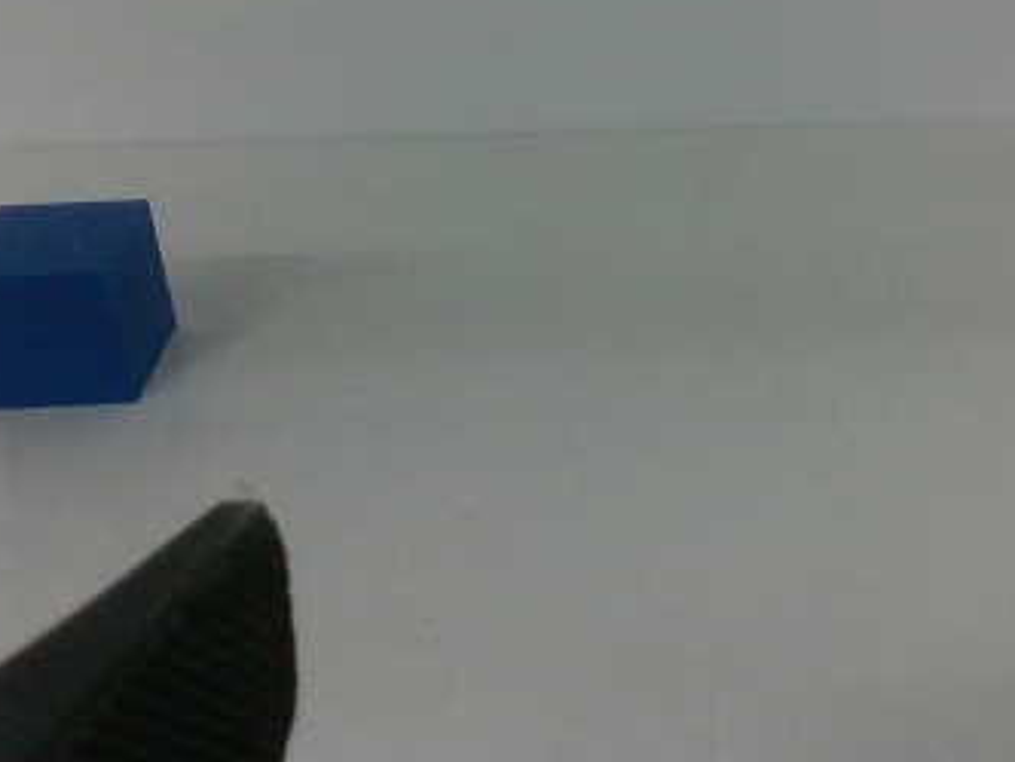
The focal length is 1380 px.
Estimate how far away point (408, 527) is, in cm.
39.6
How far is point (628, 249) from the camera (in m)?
0.543
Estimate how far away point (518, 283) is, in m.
0.523
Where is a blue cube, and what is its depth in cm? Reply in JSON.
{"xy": [56, 283], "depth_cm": 43.4}
